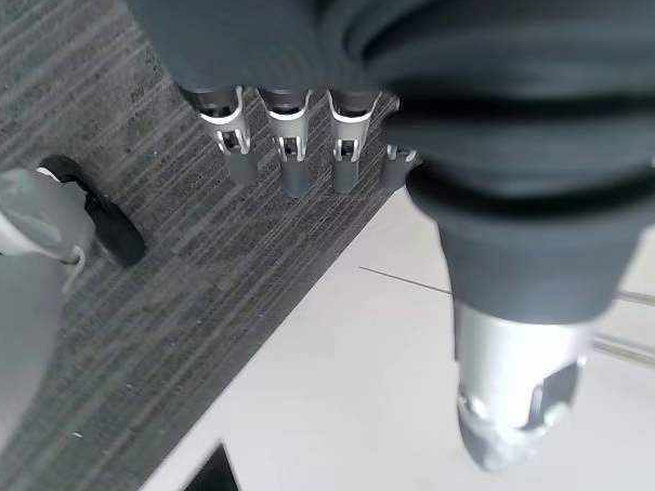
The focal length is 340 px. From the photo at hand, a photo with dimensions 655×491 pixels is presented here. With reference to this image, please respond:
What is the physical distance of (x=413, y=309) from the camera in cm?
50.8

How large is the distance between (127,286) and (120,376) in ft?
0.552

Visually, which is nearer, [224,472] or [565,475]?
[565,475]

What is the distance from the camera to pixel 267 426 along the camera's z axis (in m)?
0.530

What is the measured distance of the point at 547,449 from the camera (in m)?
0.277

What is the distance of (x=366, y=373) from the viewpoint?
0.477 metres

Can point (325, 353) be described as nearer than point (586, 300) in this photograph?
No

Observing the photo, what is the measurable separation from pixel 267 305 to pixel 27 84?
525mm

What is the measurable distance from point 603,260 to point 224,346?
70.8cm

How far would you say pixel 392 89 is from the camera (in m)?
0.067

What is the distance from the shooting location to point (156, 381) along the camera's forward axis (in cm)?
63.5

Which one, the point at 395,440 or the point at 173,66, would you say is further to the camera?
the point at 395,440

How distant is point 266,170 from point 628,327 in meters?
0.606

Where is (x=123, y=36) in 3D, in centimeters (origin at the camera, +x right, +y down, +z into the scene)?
(-32.7, -33.7, 56.1)

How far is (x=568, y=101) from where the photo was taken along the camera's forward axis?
0.046 m

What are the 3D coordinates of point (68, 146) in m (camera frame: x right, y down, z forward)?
(-0.407, -0.156, 0.546)

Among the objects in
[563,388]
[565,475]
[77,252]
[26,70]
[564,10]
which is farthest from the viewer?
[26,70]

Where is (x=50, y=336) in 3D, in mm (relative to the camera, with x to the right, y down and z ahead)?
(-188, 62, 230)

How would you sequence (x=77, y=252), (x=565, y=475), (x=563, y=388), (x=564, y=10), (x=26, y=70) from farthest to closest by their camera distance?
(x=26, y=70) → (x=77, y=252) → (x=565, y=475) → (x=563, y=388) → (x=564, y=10)

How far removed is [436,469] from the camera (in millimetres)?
326

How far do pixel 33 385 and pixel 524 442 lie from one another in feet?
0.845

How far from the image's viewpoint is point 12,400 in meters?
0.183

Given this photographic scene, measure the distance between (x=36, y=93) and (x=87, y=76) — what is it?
75 mm
